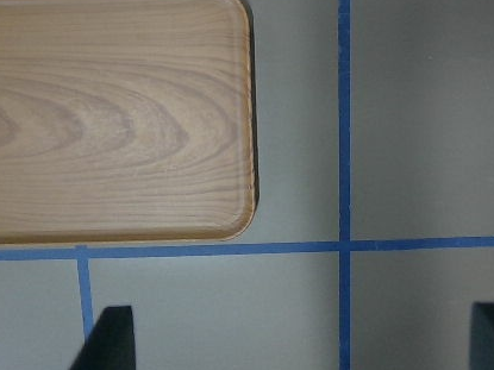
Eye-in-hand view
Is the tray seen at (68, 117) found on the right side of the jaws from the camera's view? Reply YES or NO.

NO

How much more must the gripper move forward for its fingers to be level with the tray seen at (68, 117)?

Ignoring sideways offset, the tray seen at (68, 117) is ahead of the fingertips along the gripper's axis by 12.9 inches.

